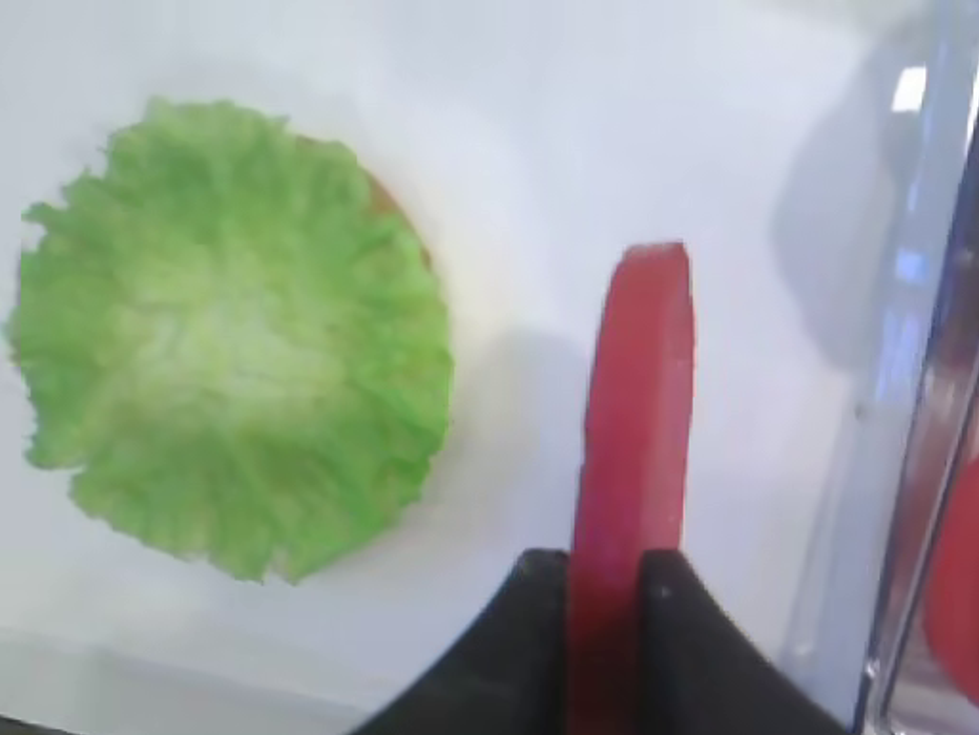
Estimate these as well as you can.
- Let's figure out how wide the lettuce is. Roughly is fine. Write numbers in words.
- one hundred fifteen millimetres
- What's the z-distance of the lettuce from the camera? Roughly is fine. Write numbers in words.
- two hundred thirty-eight millimetres
